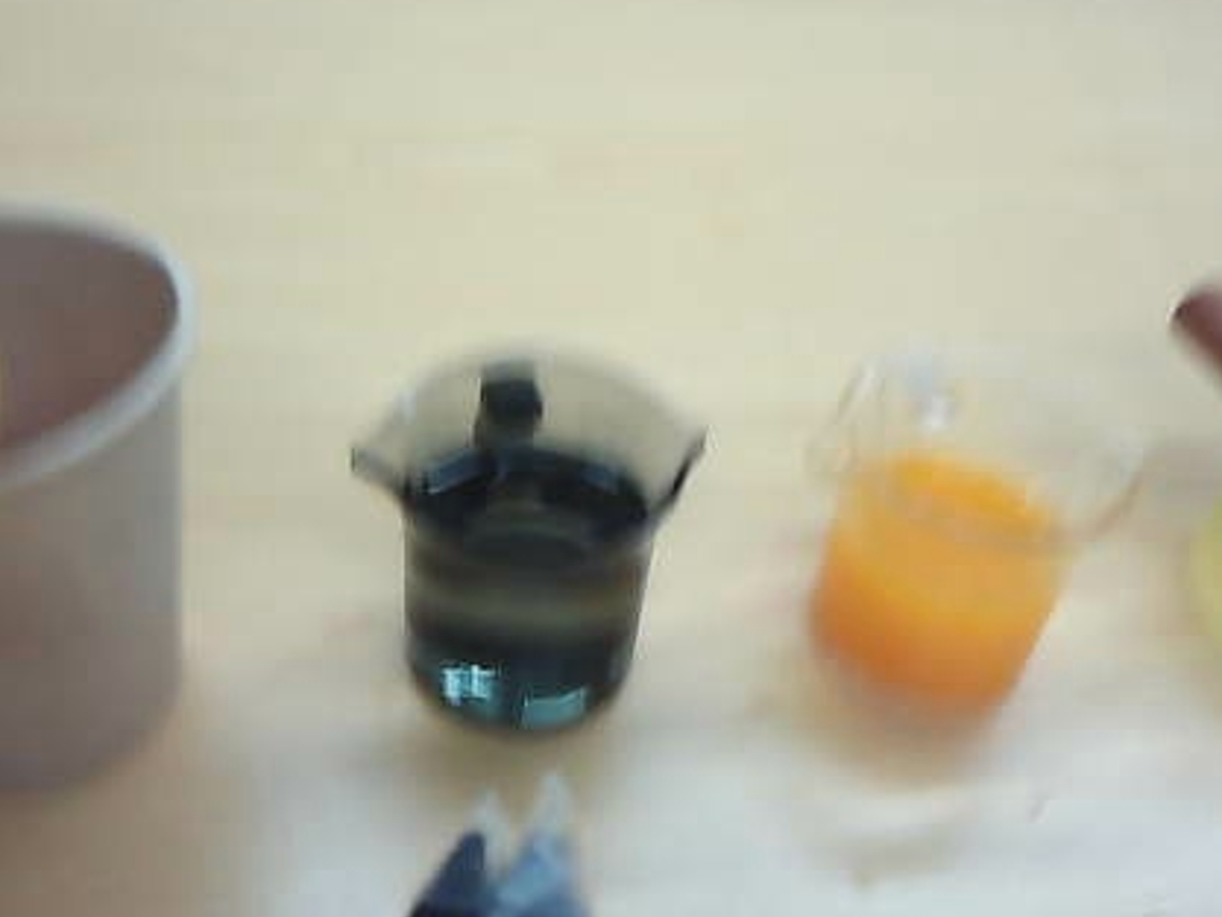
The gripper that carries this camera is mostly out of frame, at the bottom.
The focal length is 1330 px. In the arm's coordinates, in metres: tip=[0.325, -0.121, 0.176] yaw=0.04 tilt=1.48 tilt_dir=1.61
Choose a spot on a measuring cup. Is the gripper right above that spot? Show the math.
Measuring cup: at (523, 546)
Spot straight below the gripper: below the picture
Gap right in the picture ≈ -0.006 m
Gap up in the picture ≈ 0.127 m
Picture right, in the arm's axes = (cos(yaw), sin(yaw)) = (cos(0.04), sin(0.04)) = (0.999, 0.040)
Picture up, in the arm's axes = (-sin(yaw), cos(yaw)) = (-0.040, 0.999)
Move = gap right × picture right + gap up × picture up = -0.006 × (0.999, 0.040) + 0.127 × (-0.040, 0.999) = (-0.011, 0.127) m
Target = tip + move = (0.325, -0.121) + (-0.011, 0.127) = (0.314, 0.006) m
Length of the move = √((-0.011)² + 0.127²) = 0.127 m
Lined up (within 0.02 m)? 0.127 ≥ 0.02, so no
